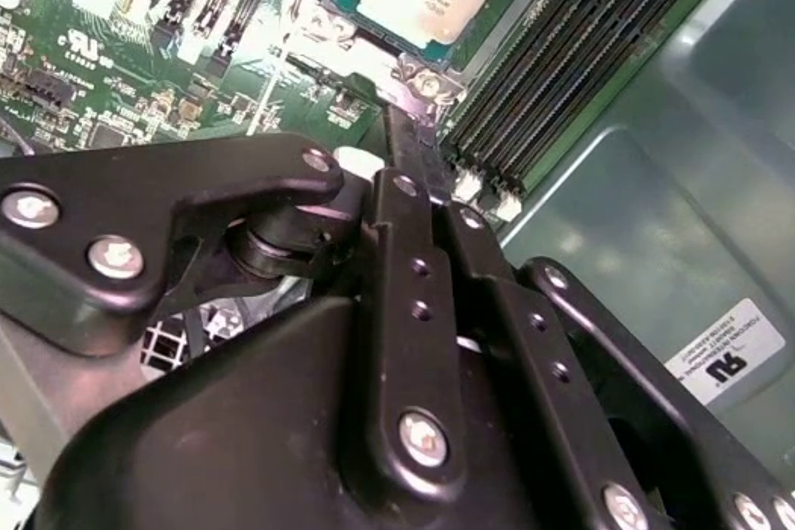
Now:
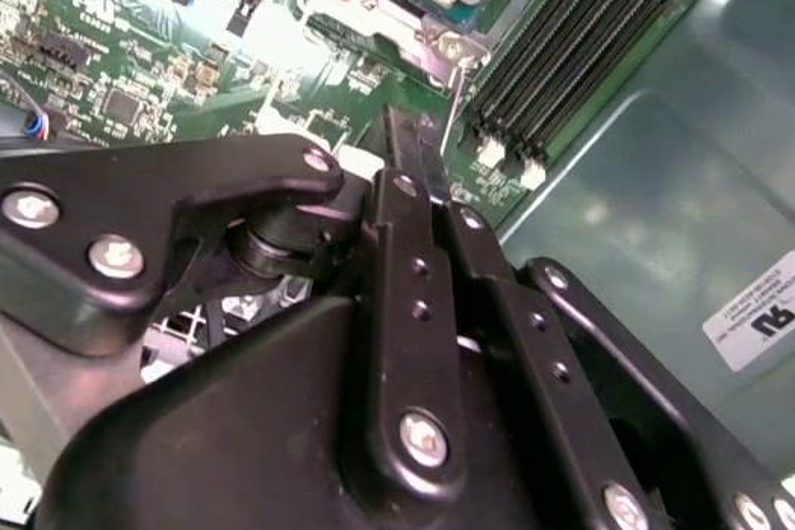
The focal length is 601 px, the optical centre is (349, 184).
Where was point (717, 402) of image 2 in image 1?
hidden
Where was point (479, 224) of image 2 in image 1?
on the gripper
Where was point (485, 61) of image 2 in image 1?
[461, 97]
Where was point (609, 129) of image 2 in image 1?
[582, 163]
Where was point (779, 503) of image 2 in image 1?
on the gripper
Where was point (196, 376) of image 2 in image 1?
on the gripper
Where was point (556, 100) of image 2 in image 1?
[532, 134]
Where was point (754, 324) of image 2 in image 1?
[709, 369]
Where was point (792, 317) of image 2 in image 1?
[743, 364]
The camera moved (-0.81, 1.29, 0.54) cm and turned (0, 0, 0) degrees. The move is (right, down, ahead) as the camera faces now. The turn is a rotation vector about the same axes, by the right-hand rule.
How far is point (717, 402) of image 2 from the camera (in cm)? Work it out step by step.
Same point in image 1: hidden, so can't triangulate
Depth by eye: about 14.4 cm
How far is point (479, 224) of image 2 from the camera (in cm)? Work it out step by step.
Same point in image 1: it moves with the camera, so can't triangulate
Depth by eye: about 12.7 cm
